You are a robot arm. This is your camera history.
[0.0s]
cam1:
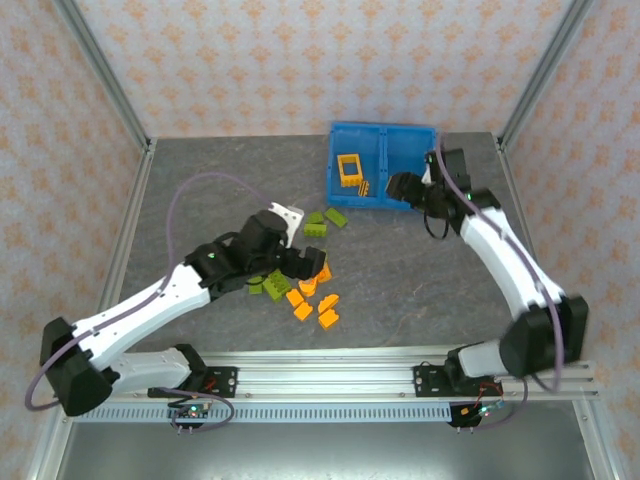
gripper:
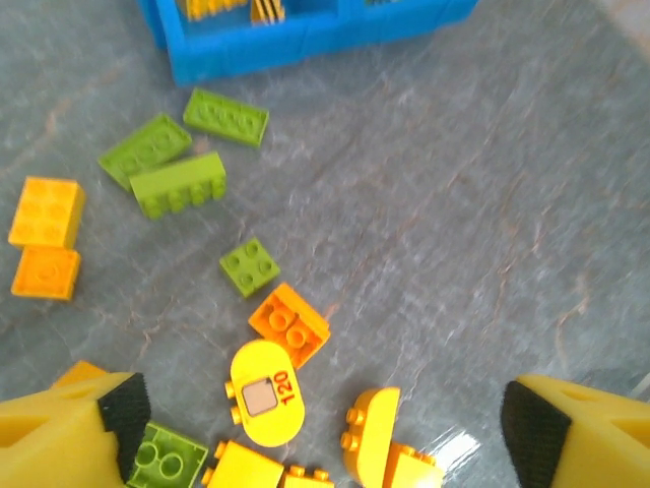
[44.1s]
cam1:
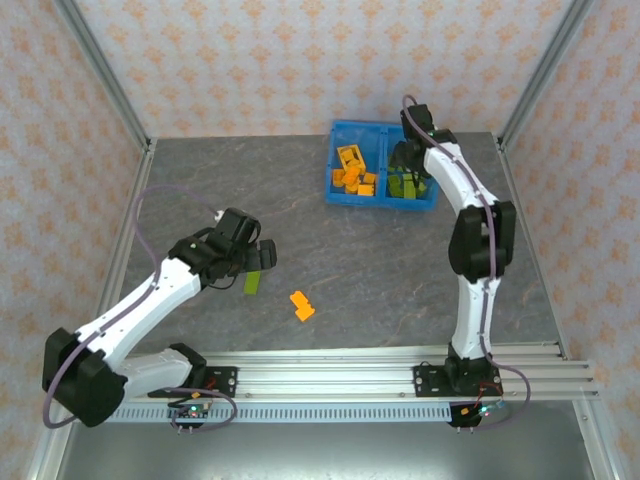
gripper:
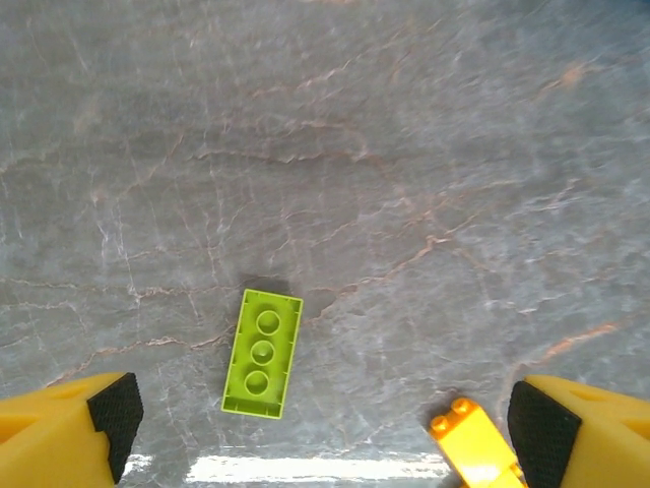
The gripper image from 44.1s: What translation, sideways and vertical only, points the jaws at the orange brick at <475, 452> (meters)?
0.084 meters to the right, then 0.127 meters down
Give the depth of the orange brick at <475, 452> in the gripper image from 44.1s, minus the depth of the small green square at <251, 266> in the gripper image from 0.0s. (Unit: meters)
-0.063 meters
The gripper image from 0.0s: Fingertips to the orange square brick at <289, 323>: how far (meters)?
0.179 meters
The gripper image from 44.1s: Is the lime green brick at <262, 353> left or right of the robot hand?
Left
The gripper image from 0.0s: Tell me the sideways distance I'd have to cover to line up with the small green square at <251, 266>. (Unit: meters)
0.053 meters to the left
